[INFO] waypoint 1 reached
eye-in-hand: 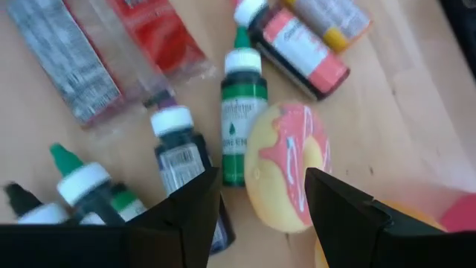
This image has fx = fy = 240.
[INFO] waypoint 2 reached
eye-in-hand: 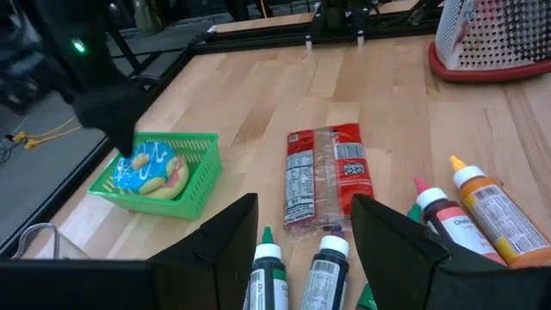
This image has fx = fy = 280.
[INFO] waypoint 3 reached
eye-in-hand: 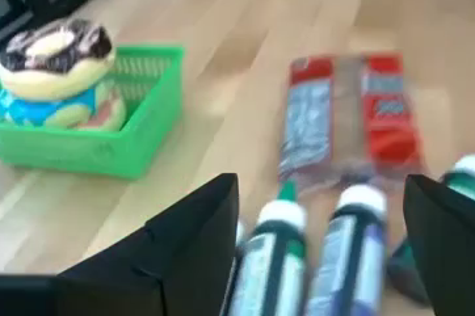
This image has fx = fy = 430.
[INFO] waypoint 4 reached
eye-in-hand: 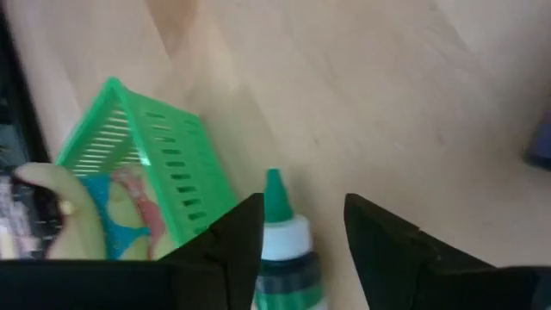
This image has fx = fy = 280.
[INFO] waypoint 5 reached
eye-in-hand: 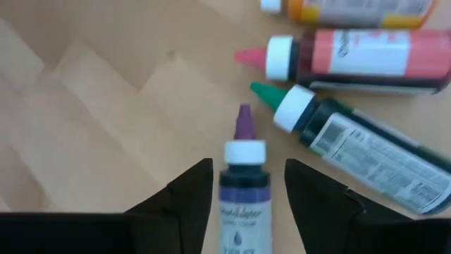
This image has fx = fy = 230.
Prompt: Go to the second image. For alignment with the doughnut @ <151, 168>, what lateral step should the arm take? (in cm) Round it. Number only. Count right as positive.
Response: -17

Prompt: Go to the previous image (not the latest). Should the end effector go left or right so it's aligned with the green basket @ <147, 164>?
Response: left

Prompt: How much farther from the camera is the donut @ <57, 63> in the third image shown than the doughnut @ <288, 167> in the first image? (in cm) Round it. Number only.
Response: 16

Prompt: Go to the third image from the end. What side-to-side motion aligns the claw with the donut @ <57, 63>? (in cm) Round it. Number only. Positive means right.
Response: -17

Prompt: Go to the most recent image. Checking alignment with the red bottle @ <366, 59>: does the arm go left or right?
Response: right

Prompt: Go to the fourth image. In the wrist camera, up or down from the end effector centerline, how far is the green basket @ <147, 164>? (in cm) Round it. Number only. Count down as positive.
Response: -1

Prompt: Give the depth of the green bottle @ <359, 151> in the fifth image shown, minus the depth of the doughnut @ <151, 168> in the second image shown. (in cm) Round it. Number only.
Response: -23

